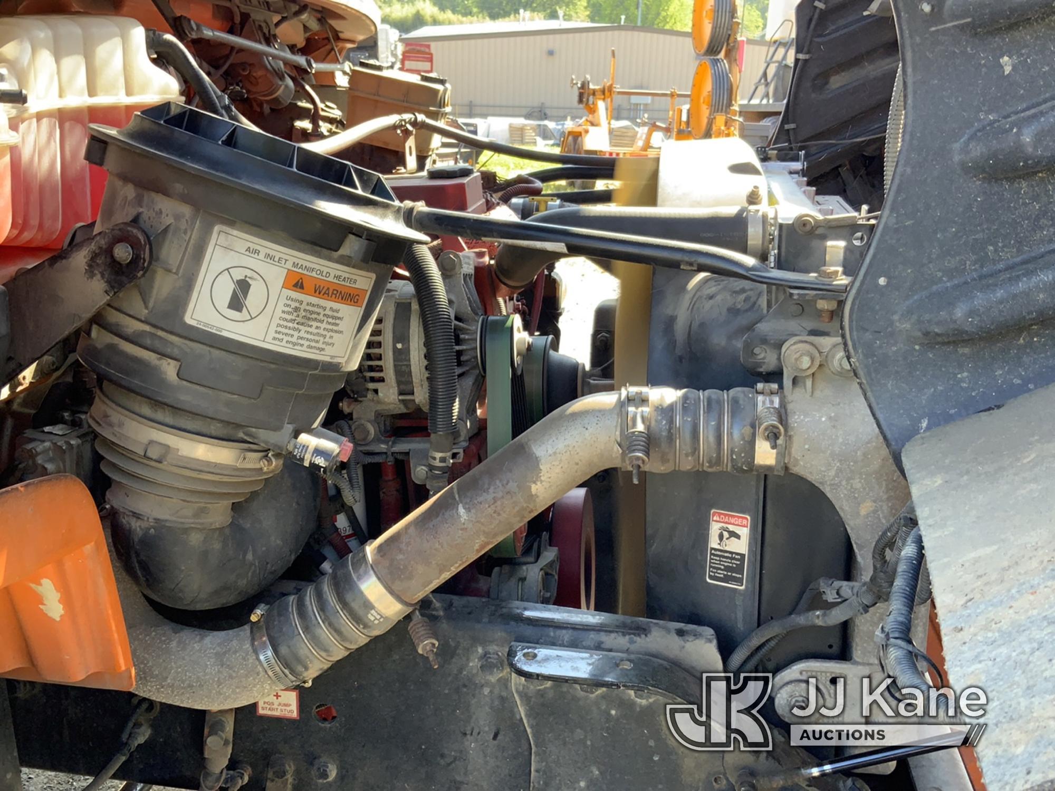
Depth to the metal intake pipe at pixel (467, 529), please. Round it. Estimated at 167 cm.
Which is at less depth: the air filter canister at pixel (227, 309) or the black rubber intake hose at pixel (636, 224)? Pretty sure it's the air filter canister.
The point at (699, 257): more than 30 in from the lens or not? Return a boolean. true
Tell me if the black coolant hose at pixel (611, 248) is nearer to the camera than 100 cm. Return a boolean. false
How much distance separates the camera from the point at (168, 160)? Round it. It's roughly 151 cm from the lens.
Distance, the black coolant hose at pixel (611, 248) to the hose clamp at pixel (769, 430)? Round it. Just about 30 cm.
